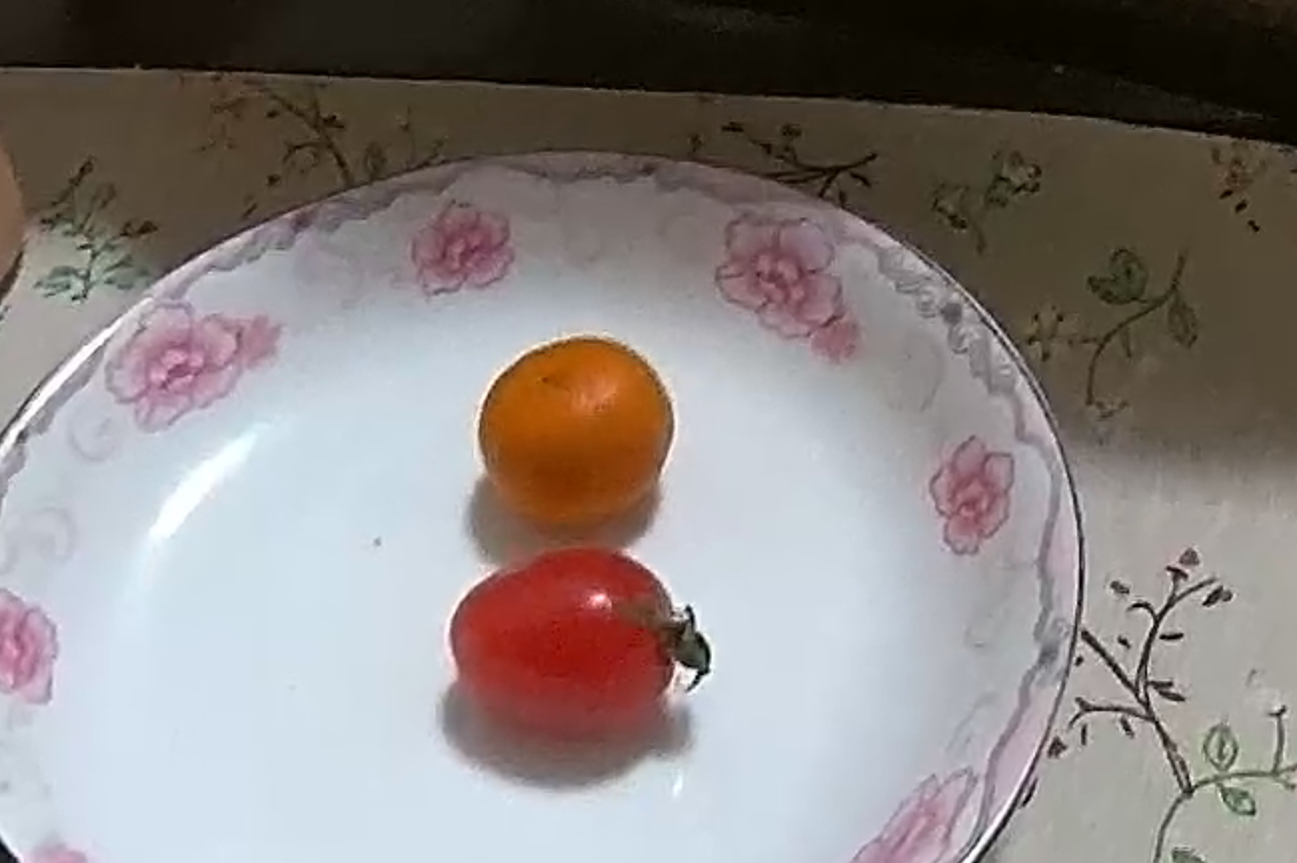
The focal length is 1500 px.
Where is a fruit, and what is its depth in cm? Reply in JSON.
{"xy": [572, 426], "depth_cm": 23.9}
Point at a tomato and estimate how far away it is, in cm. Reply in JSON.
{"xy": [572, 642], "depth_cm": 21.6}
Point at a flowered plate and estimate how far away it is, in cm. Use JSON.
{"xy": [194, 588], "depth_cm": 26.2}
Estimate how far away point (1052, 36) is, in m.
0.236
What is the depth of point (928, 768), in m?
0.200
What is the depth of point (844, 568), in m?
0.235
